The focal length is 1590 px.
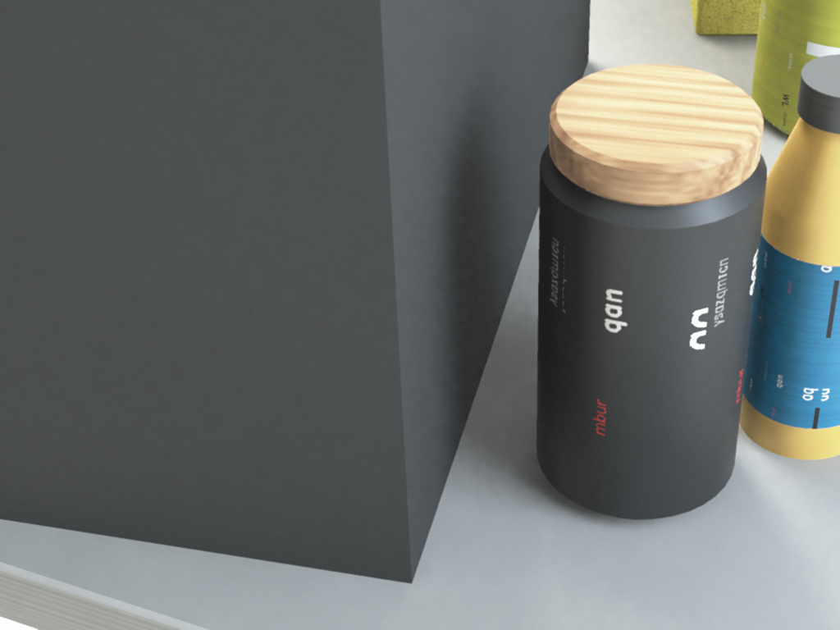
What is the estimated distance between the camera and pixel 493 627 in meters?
0.520

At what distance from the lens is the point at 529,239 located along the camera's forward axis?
0.699 metres

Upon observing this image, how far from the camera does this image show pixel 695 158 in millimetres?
470

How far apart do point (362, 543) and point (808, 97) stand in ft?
0.675

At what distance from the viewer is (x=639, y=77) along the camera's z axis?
20.10 inches

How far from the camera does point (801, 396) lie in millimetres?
562

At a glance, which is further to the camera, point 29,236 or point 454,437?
point 454,437

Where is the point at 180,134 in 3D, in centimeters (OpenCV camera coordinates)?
(-6.8, -5.1, 44.8)

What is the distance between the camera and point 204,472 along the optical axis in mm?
528

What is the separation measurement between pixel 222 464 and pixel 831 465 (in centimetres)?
22.1

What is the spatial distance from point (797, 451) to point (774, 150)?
0.218 meters

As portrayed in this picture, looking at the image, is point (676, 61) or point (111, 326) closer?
point (111, 326)

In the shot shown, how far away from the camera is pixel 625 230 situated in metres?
0.479

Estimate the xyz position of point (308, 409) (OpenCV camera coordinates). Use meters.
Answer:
(-0.035, 0.030, 0.500)

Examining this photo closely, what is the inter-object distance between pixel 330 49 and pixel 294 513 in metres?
0.176

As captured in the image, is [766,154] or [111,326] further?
[766,154]

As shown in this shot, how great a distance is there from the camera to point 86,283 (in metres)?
0.491

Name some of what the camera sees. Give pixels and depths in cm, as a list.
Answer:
- jar (646,286): 49.0 cm
